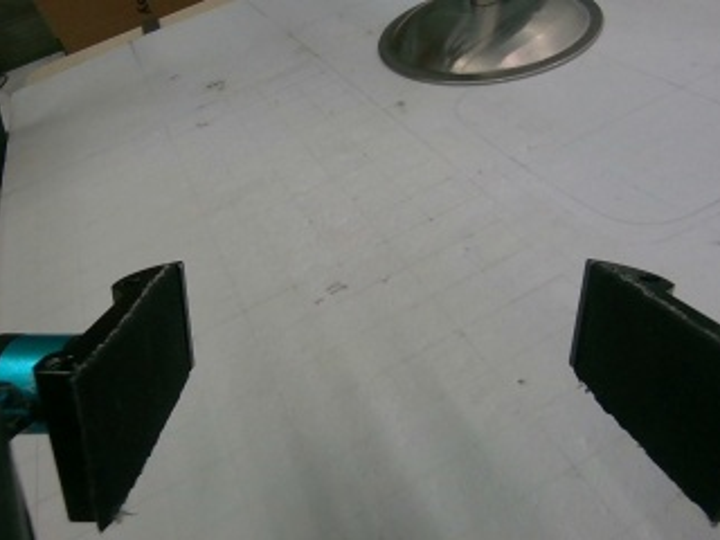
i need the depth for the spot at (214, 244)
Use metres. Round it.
0.25
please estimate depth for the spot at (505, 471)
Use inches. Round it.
6
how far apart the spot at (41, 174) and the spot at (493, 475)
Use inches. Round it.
14
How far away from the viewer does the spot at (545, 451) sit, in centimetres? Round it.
15
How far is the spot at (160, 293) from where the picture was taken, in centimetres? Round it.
9
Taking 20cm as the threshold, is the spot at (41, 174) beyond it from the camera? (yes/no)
yes
